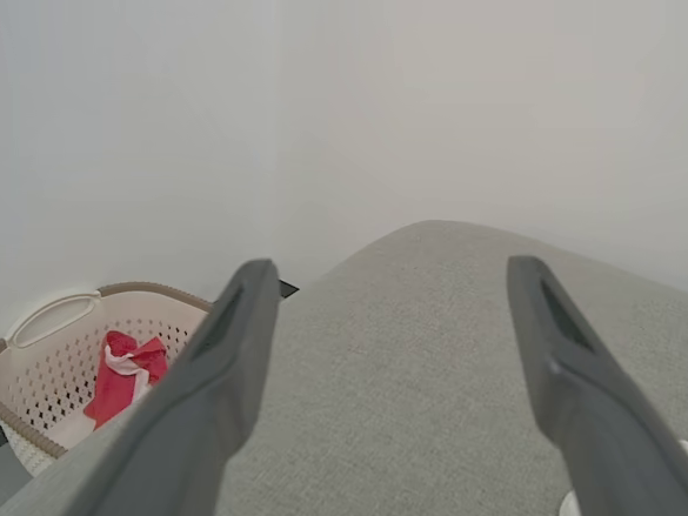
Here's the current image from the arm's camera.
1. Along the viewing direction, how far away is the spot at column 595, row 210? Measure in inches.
25.0
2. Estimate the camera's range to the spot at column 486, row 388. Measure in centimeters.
34.1
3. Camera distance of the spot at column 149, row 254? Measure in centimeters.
80.5
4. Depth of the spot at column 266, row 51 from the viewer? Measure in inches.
31.7
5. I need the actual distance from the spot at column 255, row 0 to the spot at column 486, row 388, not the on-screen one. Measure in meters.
0.619
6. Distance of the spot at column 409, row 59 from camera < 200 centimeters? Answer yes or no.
Yes
